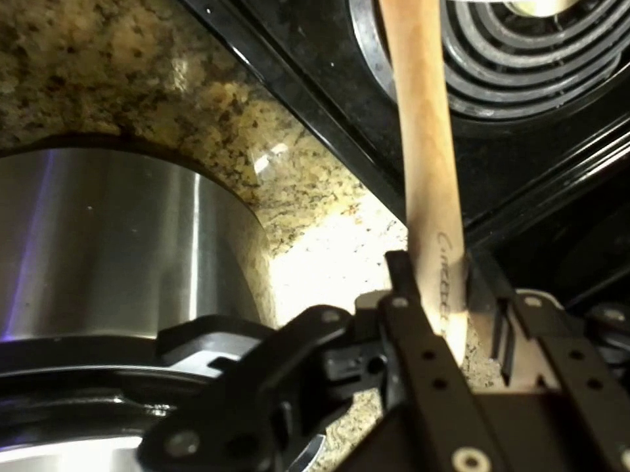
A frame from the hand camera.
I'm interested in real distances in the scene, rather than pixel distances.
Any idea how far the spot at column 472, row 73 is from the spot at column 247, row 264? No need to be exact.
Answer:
~182 millimetres
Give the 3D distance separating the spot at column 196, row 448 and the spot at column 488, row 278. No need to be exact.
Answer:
About 96 millimetres.
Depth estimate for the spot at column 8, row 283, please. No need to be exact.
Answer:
It's roughly 222 millimetres from the lens.
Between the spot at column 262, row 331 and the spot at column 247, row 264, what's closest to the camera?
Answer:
the spot at column 262, row 331
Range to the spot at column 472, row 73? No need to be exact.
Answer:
280 millimetres from the camera.
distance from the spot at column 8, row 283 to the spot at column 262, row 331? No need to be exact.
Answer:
The distance is about 112 millimetres.
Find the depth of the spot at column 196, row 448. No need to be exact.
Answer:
The spot at column 196, row 448 sits about 82 millimetres away.
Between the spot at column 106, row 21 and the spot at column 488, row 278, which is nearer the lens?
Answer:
Closer: the spot at column 488, row 278
